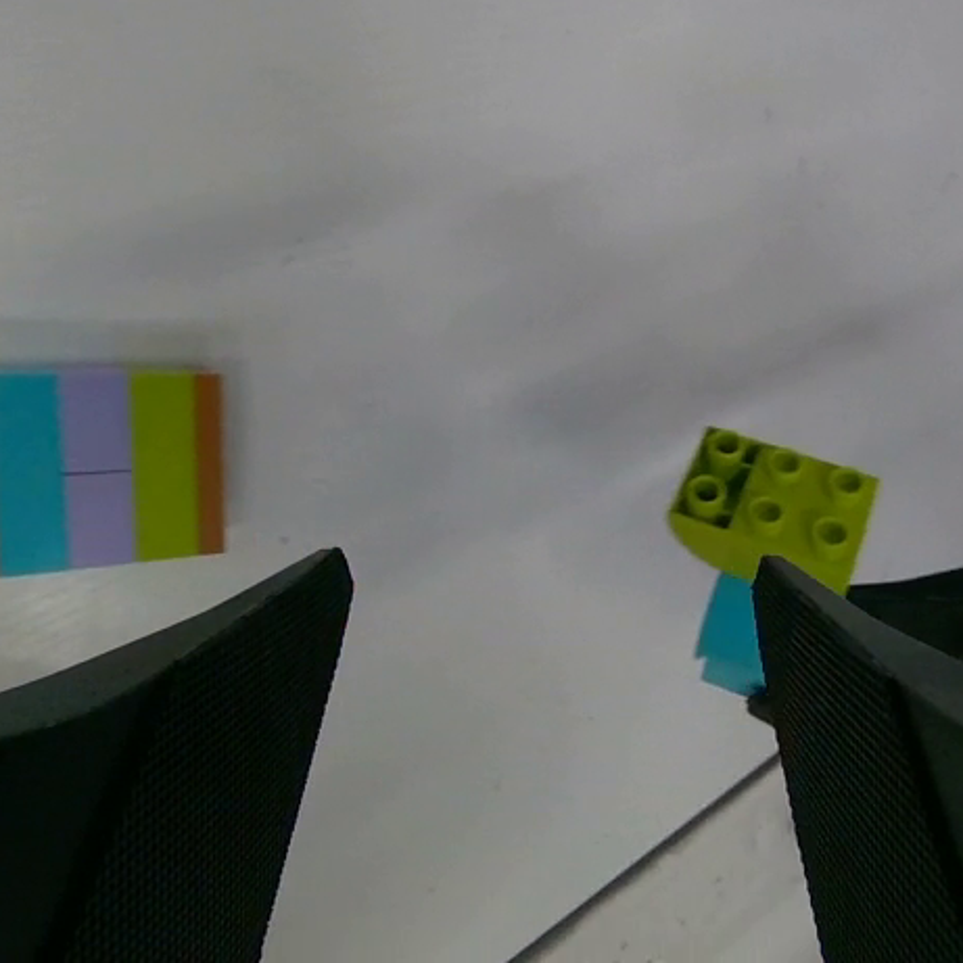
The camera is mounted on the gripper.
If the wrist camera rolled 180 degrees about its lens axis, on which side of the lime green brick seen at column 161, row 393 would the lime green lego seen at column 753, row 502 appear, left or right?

left

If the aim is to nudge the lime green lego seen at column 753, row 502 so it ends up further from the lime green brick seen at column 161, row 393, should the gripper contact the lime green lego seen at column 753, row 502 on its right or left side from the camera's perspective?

left

